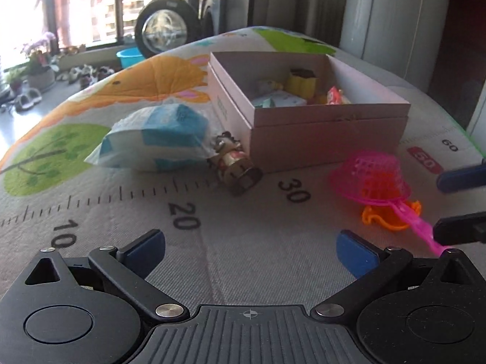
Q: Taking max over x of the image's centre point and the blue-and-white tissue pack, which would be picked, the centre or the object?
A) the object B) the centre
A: B
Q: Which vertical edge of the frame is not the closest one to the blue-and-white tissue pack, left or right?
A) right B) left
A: A
